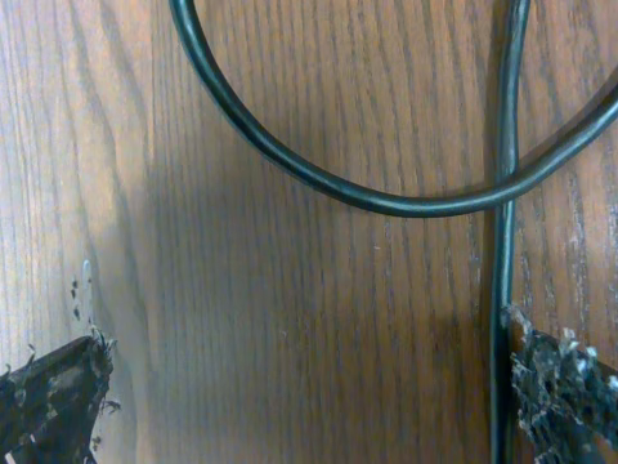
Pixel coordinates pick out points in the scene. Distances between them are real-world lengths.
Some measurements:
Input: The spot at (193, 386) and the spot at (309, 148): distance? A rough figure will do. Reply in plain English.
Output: About 92 millimetres.
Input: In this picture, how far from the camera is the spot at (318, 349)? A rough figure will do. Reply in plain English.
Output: Close to 122 millimetres.
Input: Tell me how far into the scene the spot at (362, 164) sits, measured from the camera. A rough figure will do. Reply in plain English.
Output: The depth is 115 millimetres.
